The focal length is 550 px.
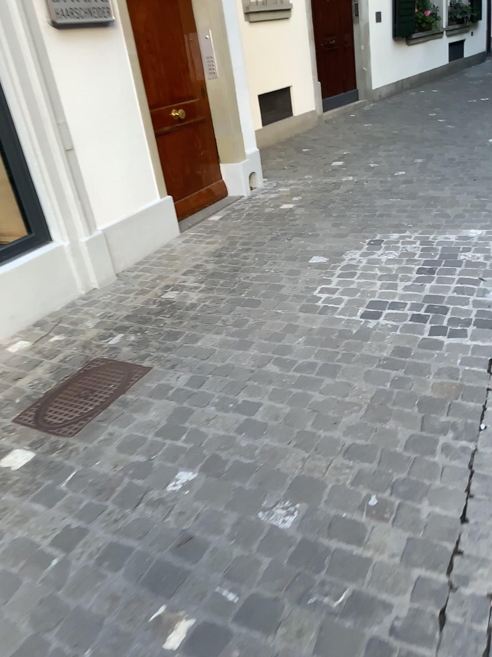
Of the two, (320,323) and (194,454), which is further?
(320,323)

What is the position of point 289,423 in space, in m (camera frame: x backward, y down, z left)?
(-2.02, 0.38, -0.16)

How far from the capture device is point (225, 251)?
375 cm

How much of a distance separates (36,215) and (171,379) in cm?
150

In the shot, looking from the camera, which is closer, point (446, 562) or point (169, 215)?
point (446, 562)

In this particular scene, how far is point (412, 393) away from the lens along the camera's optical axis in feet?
6.80

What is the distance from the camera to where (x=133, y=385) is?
242 cm

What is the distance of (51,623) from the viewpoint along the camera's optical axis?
1.42 meters

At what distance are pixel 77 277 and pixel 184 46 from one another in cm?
220

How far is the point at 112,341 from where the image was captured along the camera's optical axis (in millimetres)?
2797

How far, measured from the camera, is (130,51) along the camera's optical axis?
144 inches

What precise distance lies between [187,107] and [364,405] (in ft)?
11.0

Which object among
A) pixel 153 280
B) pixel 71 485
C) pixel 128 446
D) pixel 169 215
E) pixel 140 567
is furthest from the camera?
pixel 169 215

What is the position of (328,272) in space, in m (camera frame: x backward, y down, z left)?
(-3.19, -0.29, -0.48)

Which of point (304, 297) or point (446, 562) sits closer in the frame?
point (446, 562)

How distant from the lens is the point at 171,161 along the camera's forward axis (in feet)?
14.5

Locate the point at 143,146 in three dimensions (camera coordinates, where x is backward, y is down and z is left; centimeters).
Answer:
(-386, -123, 72)

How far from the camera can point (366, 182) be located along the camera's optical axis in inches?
188

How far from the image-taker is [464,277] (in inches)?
113

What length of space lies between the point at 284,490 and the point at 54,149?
2439mm

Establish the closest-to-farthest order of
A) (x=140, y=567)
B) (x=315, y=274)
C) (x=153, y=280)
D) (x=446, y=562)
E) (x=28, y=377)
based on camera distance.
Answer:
1. (x=446, y=562)
2. (x=140, y=567)
3. (x=28, y=377)
4. (x=315, y=274)
5. (x=153, y=280)

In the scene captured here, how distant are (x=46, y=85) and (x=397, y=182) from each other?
2.89 m

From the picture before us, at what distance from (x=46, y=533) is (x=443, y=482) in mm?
1231
